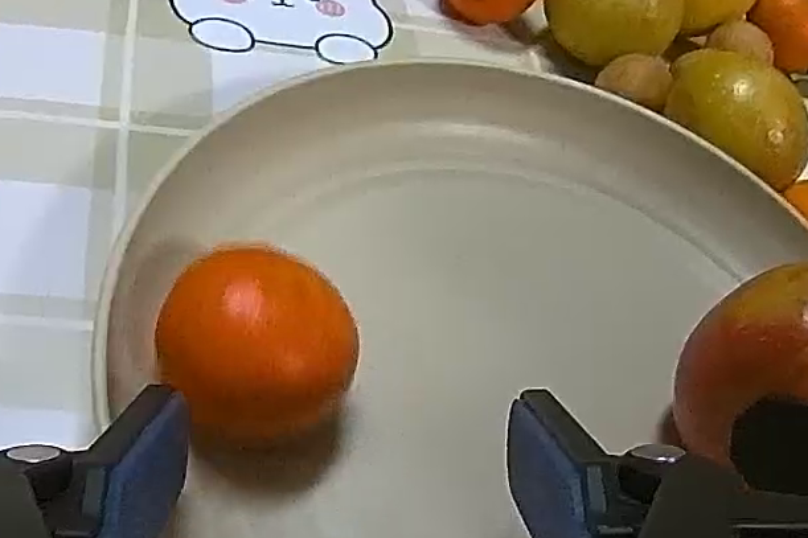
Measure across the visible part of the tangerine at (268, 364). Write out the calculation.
Real size: about 3.8 cm
Opposite edges: (199, 258), (310, 429)
Size in the image = sqrt((310 - 199)^2 + (429 - 258)^2) = 204 px
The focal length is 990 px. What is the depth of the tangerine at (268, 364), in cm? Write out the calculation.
Depth = focal length * real size / size in the image = 990 * 3.8 / 204 = 18.4 cm
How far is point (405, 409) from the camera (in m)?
0.208
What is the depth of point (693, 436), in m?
0.199
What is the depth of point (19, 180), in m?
0.230
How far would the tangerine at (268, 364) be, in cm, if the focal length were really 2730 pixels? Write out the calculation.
Depth = focal length * real size / size in the image = 2730 * 3.8 / 204 = 50.9 cm
